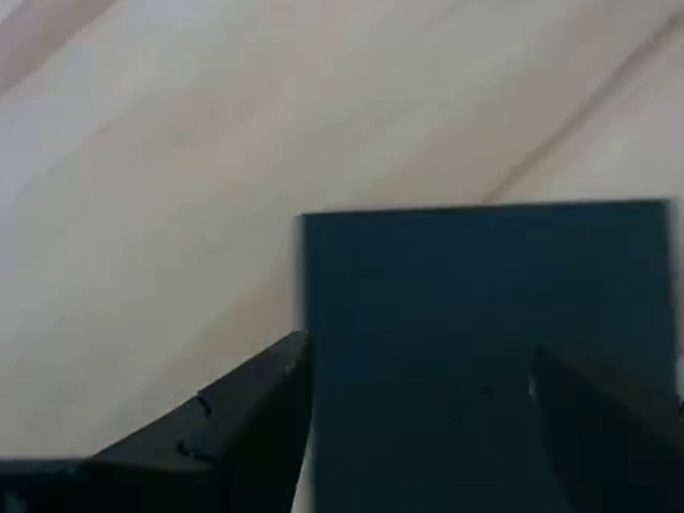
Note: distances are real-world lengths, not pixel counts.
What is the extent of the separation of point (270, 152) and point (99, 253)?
2.77 inches

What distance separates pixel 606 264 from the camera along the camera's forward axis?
18.1 cm

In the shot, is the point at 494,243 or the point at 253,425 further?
the point at 494,243

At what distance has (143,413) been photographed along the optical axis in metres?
0.183

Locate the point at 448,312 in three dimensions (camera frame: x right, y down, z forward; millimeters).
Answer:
(38, 20, 182)

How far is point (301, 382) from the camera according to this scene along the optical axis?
9.2 centimetres

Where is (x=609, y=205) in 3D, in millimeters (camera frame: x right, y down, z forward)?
(97, -19, 181)

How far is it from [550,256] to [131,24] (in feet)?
0.574

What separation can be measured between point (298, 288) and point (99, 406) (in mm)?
80

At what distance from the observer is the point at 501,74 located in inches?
7.41

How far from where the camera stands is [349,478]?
17.7 cm

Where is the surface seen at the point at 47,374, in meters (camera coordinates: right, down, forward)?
(-0.102, 0.041, 0.185)

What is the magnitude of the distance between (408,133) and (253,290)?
79 millimetres

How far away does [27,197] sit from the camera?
0.630 ft

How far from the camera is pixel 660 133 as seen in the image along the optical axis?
7.27 inches

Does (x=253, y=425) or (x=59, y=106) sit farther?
(x=59, y=106)

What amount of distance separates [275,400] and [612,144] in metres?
0.166

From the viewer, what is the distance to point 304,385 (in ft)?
0.312

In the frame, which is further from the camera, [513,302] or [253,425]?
[513,302]

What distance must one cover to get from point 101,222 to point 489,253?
13.9 cm

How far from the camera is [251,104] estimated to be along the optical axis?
0.191 meters
